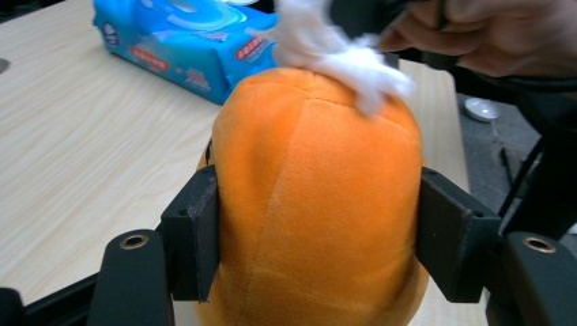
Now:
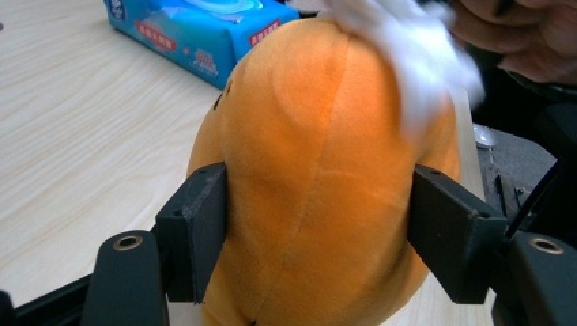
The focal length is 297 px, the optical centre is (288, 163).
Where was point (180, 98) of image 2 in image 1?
[178, 116]
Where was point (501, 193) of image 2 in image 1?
[506, 165]
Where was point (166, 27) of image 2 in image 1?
[158, 51]
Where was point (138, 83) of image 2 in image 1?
[138, 105]
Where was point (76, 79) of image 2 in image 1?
[82, 108]
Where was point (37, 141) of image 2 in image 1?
[56, 171]
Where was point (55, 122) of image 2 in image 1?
[69, 152]
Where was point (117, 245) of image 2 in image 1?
on the gripper
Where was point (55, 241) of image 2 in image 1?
[83, 259]
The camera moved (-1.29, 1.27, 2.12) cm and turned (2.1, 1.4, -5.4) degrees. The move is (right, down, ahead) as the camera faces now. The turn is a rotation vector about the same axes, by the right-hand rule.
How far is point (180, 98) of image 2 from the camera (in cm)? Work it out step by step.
Match in image 1: (178, 116)
Lens distortion: small
Without the rotation = (178, 116) rotated by (-2.1, -1.4, 5.4) degrees = (175, 116)
Shift in y = 116 - 98 = 18 px
Pixels from centre = 116 - 163 = -47 px
Depth = (focal length * move down - pixels from centre * move ahead) / shift = (297 * 1.27 - (-47) * 2.12) / 18 = (377.19 - (-99.64)) / 18 = 476.83 / 18 = 26.5 cm
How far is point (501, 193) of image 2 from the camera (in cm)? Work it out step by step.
Match in image 1: (506, 165)
Lens distortion: small
Without the rotation = (506, 165) rotated by (-2.1, -1.4, 5.4) degrees = (494, 196)
Shift in x = 494 - 501 = -7 px, too small to triangulate
Estimated depth ~ 122.0 cm
